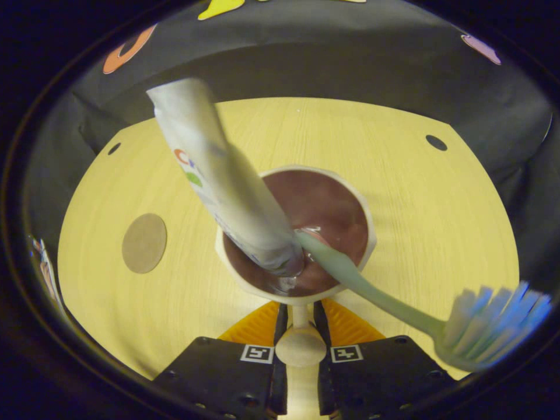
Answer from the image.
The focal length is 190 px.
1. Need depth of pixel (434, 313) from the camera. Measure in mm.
128 millimetres
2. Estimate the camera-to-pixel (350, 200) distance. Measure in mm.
99 millimetres
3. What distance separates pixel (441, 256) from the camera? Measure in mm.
163 millimetres
